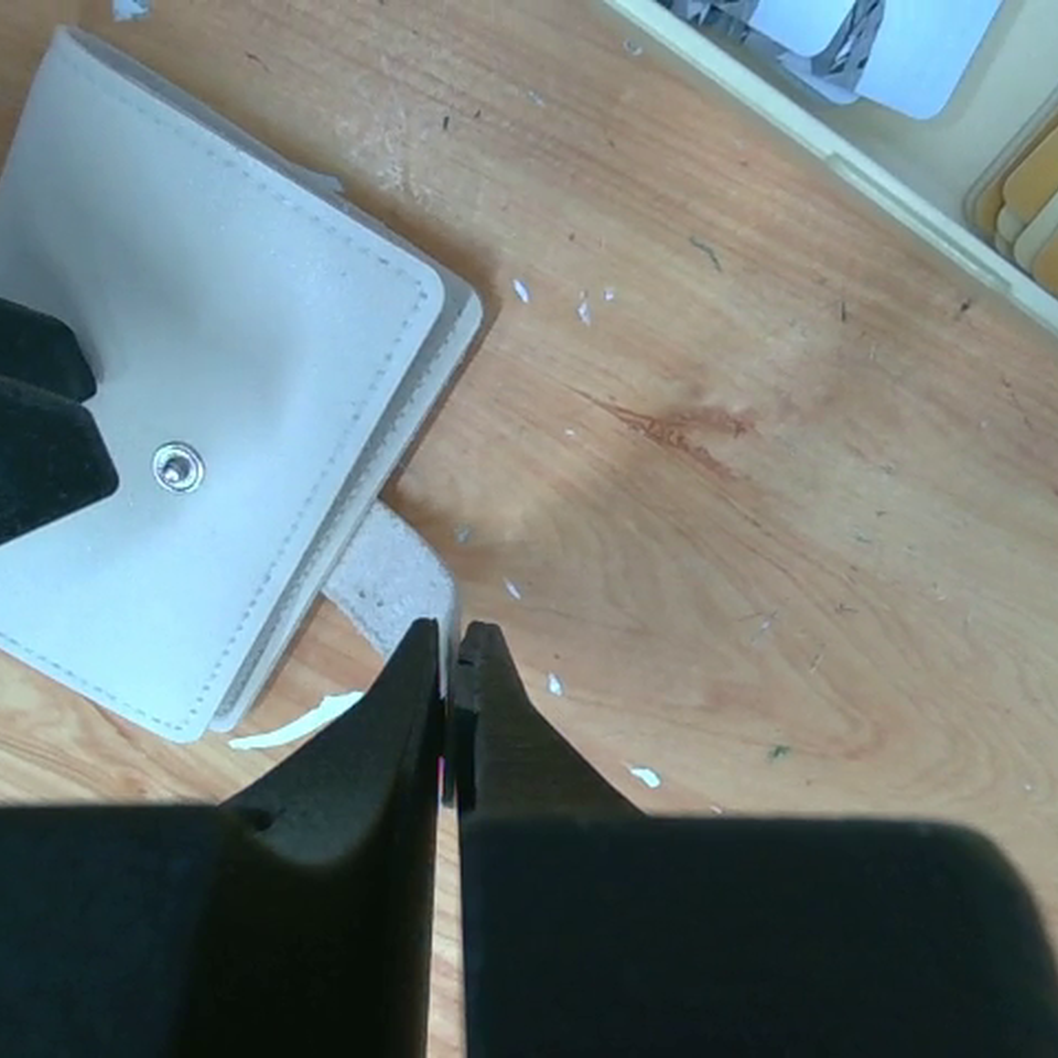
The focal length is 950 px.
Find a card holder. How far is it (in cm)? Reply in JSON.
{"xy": [270, 320], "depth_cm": 15.3}
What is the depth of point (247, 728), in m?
0.199
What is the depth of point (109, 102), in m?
0.147
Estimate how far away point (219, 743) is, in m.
0.202
